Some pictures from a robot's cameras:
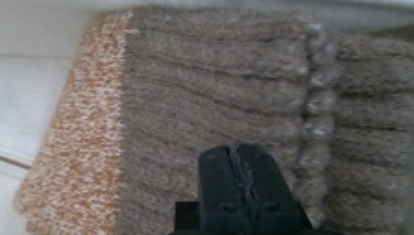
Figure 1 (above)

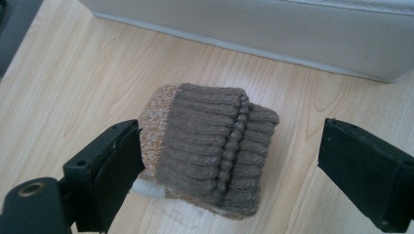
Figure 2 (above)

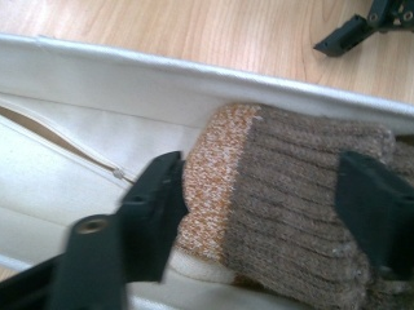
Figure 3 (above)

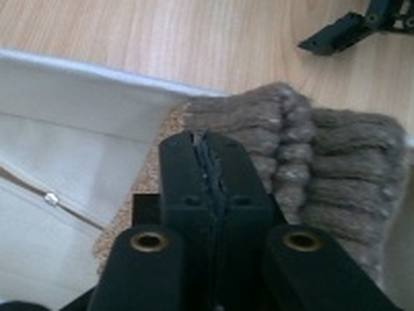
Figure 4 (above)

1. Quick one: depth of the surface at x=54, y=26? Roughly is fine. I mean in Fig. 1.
6 inches
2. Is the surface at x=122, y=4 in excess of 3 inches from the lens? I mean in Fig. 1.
Yes
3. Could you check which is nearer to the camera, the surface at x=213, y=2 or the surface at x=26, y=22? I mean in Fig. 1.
The surface at x=213, y=2
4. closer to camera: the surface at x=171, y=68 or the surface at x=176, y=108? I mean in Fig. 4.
The surface at x=176, y=108
